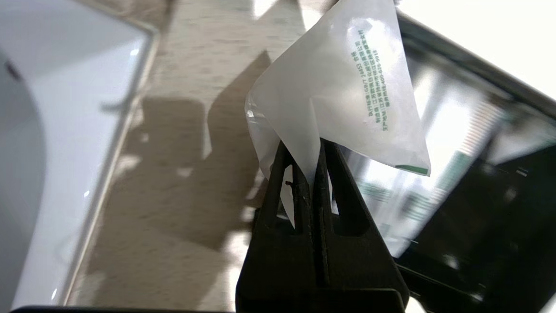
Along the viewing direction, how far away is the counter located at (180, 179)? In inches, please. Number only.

8.6

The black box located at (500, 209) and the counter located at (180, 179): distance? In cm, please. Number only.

23.9

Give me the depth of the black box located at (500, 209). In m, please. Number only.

0.231

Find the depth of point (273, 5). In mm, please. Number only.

196

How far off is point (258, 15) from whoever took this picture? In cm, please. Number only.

19.7

